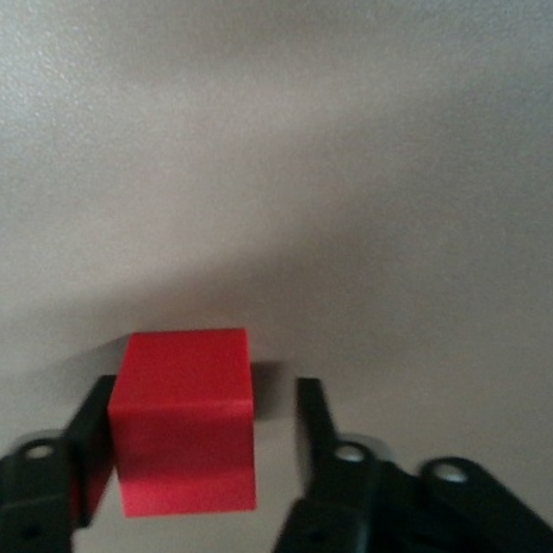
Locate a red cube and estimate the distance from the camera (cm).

(184, 422), 12.7 centimeters

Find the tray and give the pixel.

I can't spot any tray.

